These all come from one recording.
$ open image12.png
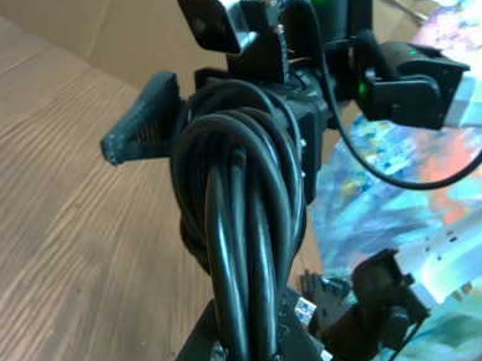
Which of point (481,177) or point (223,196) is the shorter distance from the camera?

point (223,196)

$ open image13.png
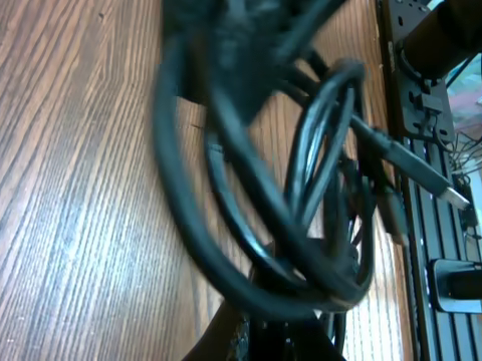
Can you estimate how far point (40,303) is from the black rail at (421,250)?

approx. 12.1 inches

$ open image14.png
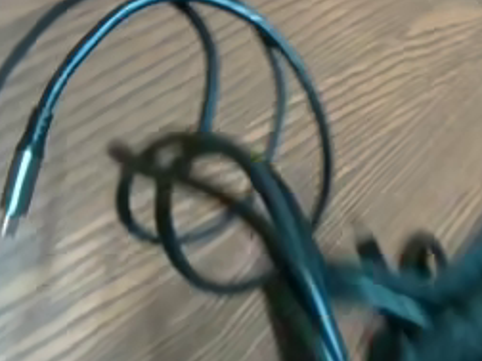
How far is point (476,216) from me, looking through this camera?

approx. 23.2 inches

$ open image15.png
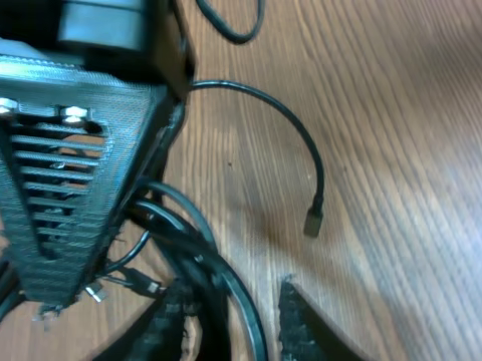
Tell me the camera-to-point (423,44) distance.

approx. 12.5 inches

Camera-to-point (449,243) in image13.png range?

approx. 11.8 inches

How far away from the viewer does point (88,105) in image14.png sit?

approx. 14.5 inches

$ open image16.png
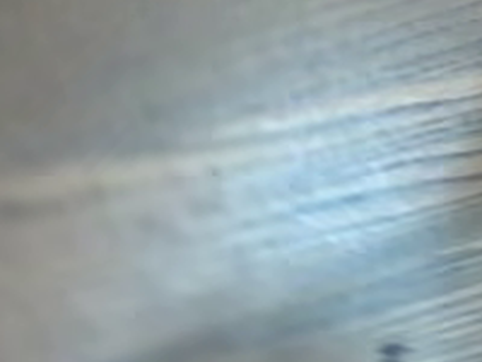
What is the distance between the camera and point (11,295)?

approx. 11.9 inches

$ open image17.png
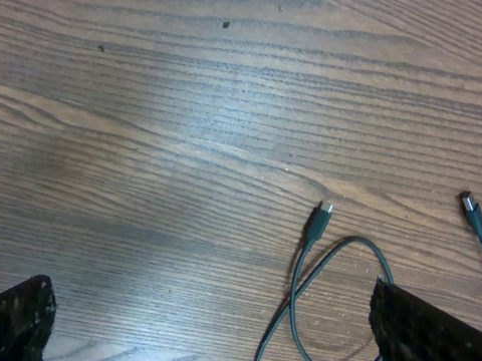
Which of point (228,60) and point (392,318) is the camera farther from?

point (228,60)

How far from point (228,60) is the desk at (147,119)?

approx. 2.7 inches

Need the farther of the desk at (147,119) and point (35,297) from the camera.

the desk at (147,119)

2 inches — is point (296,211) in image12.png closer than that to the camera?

nope

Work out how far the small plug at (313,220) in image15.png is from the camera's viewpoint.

approx. 12.0 inches

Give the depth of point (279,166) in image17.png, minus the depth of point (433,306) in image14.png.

3.9 inches

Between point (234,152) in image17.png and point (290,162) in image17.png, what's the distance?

approx. 1.7 inches

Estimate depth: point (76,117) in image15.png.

approx. 3.6 inches

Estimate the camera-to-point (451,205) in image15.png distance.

approx. 10.5 inches

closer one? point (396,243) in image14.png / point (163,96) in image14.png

point (163,96) in image14.png

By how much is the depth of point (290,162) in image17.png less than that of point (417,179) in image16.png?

2.0 inches

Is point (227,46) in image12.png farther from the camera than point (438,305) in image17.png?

nope

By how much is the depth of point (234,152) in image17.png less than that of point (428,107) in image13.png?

3.8 inches

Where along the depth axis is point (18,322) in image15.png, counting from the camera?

approx. 15.6 inches

